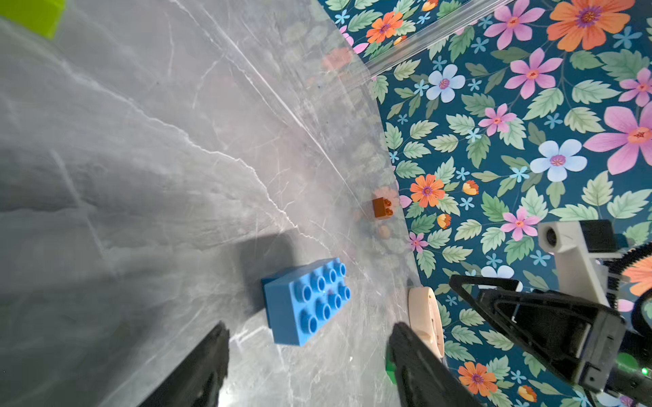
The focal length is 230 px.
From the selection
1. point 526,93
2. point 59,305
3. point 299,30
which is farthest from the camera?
point 526,93

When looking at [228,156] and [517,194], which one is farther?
[517,194]

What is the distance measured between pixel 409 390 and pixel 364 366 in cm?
19.7

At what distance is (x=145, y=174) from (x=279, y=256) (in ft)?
0.324

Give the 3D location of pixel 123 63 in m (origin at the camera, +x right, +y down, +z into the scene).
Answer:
(-0.094, -0.065, 0.112)

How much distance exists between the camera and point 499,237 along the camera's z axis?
0.578 meters

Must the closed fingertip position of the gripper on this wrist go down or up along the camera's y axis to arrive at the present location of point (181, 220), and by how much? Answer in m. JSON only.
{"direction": "up", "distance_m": 0.043}

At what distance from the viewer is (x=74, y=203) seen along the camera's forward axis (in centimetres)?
8.7

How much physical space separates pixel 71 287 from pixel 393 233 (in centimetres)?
46.3

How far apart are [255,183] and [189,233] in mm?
60

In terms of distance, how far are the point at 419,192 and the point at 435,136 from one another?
15.1cm

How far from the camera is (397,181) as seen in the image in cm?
68.4

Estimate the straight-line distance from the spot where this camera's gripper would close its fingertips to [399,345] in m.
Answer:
0.035

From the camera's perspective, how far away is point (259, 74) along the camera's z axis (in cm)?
20.3

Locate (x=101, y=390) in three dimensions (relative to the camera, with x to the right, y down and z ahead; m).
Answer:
(-0.077, 0.063, 0.082)

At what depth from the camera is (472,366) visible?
2.067ft

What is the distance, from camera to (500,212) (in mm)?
573

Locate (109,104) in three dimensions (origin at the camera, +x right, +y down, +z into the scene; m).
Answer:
(-0.093, -0.043, 0.103)

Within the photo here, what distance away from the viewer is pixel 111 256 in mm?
93

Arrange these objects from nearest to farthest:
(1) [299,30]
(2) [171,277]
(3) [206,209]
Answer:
(2) [171,277]
(3) [206,209]
(1) [299,30]

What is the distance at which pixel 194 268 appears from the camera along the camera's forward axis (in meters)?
0.119

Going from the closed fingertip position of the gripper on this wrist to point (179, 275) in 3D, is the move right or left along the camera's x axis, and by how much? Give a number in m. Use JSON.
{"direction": "left", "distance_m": 0.067}

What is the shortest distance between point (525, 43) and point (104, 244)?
0.799 m

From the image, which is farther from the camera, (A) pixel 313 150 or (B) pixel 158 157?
(A) pixel 313 150

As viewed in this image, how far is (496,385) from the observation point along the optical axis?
0.606 metres

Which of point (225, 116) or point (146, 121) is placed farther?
point (225, 116)

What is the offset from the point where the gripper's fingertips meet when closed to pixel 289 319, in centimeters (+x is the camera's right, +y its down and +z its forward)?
(-1.4, 0.8, 2.8)
